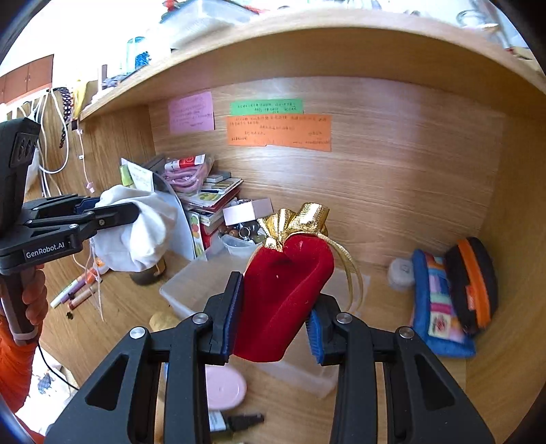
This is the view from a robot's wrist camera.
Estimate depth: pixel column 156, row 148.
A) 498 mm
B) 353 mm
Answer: A
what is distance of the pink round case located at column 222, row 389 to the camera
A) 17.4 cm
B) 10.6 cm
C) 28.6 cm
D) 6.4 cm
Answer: A
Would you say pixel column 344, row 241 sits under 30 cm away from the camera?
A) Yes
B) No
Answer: B
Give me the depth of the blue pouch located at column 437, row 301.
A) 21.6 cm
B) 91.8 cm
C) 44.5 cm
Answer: A
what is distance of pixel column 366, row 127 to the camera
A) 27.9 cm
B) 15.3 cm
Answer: A
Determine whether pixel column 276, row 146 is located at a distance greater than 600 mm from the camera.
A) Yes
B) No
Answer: B
